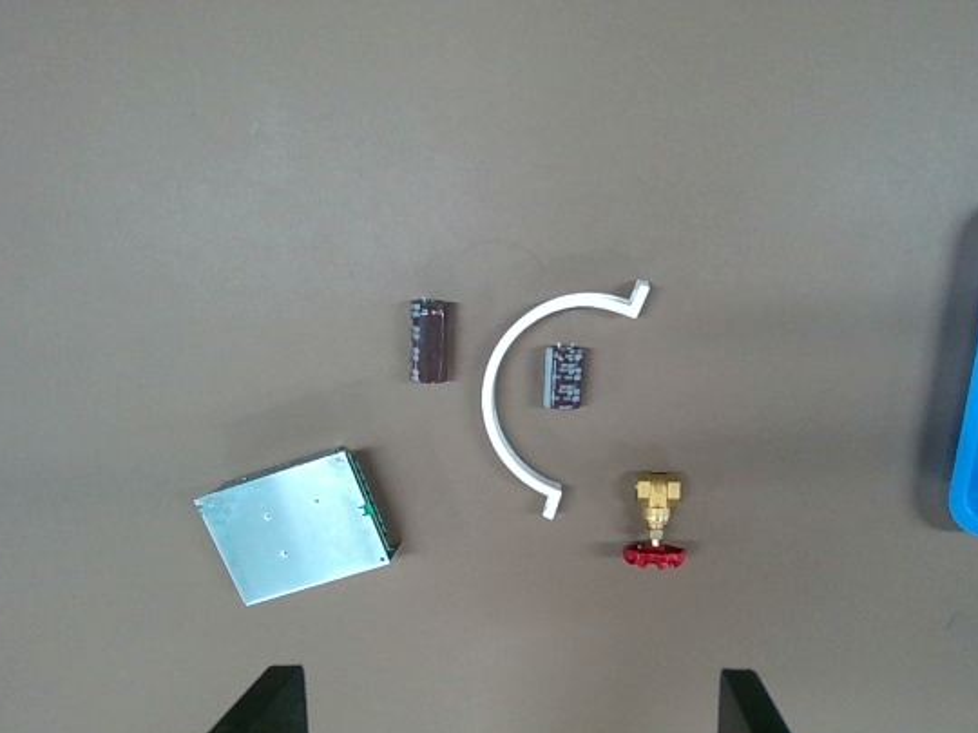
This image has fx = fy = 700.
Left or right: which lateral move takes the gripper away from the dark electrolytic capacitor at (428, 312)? Right
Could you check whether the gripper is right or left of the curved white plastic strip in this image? Left
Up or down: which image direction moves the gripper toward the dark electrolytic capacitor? Up
